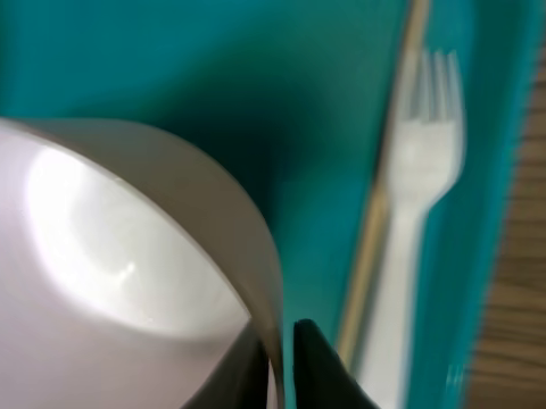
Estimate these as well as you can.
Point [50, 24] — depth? 5.2 in.
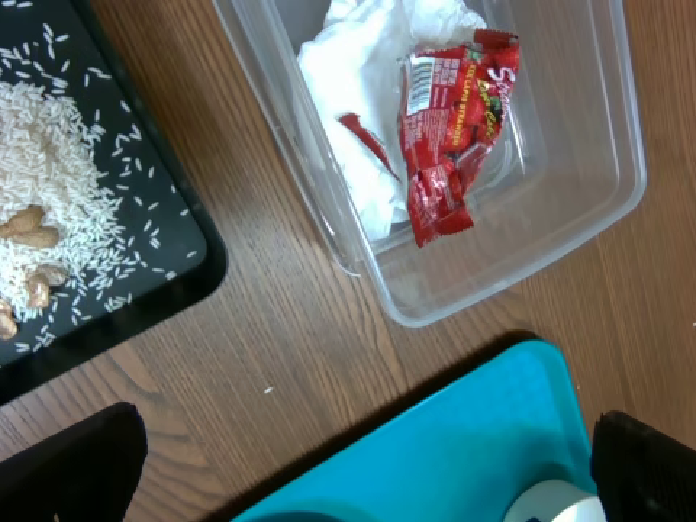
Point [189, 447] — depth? 13.2 in.
